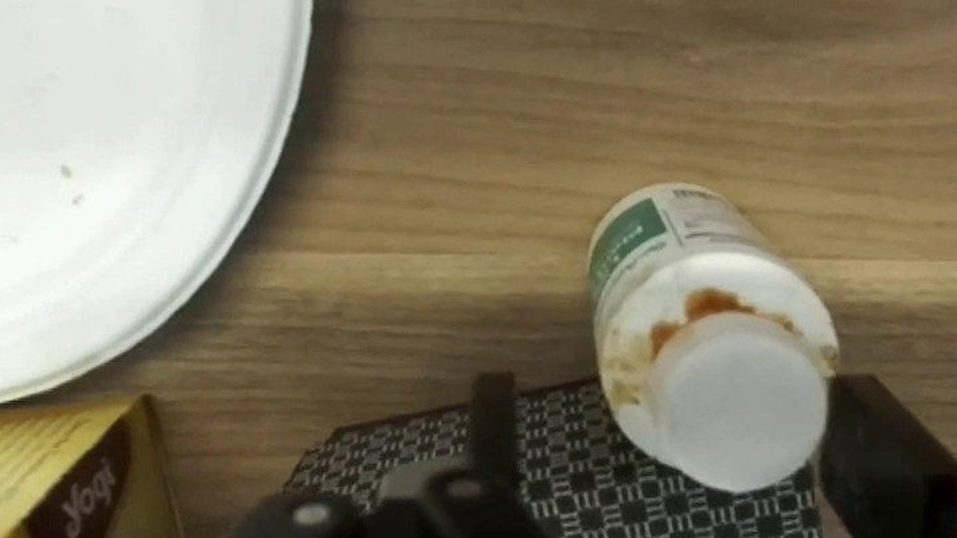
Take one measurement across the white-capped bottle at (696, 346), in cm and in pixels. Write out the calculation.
Actual size ≈ 4.0 cm
Opposite edges: (617, 423), (785, 261)
Size in pixels = √((785 − 617)² + (423 − 261)²) = 233 px
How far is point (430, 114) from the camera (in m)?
0.239
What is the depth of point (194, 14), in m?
0.231
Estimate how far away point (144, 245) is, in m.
0.235
